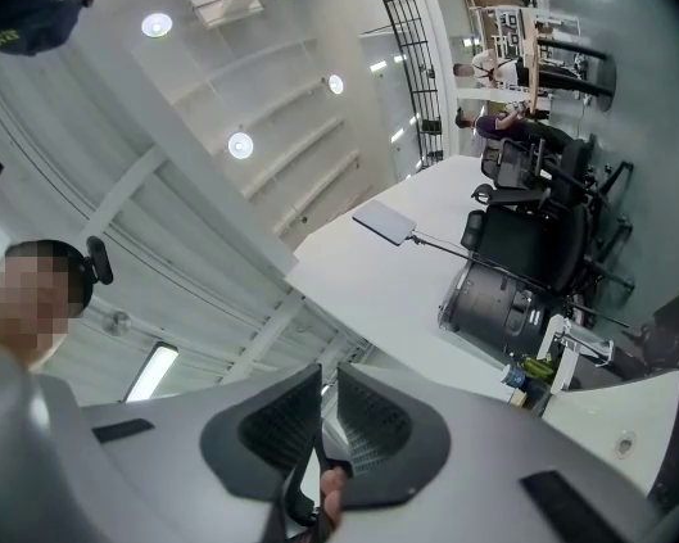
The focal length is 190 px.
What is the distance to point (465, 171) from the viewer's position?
3155 millimetres

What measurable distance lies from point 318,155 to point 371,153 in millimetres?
2190

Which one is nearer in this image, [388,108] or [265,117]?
[265,117]

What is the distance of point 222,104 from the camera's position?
304.0 cm

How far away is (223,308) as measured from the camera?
1.738m

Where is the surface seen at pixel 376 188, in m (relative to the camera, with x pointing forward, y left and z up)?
(7.567, -1.551, 3.416)

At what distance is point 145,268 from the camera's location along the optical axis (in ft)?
3.511

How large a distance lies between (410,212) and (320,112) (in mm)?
4887

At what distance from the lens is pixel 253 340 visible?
216.7 centimetres

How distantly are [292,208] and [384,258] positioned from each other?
4583mm

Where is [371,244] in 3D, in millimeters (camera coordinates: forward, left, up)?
(2336, -391, 327)

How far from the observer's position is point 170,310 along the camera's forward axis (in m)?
1.315

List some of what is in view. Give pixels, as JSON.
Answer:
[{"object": "dark cap", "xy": [28, 8]}]

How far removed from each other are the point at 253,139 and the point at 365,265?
4.509m

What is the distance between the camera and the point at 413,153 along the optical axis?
23.041 ft

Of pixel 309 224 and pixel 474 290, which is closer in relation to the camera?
pixel 474 290

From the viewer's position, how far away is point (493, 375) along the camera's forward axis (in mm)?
888

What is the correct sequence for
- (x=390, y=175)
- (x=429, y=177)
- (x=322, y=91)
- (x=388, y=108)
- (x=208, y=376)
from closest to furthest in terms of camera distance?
(x=208, y=376) → (x=429, y=177) → (x=322, y=91) → (x=388, y=108) → (x=390, y=175)
